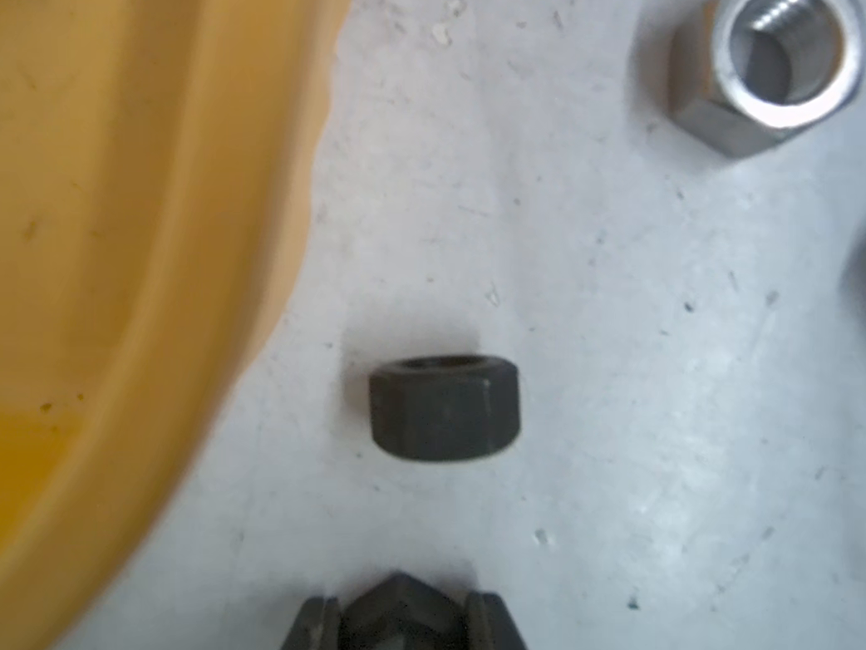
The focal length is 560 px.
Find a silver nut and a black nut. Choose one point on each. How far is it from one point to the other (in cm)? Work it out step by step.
Silver nut: at (770, 51), depth ≈ 9.1 cm
Black nut: at (442, 404), depth ≈ 7.9 cm
Offset across the image ≈ 7.5 cm
Depth offset = 9.1 - 7.9 = 1.2 cm
Distance = sqrt(offset across the image^2 + depth offset^2) = sqrt(7.5^2 + 1.2^2) = 7.6 cm
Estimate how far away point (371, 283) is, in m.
0.095
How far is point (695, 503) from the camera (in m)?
0.096
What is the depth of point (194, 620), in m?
0.098
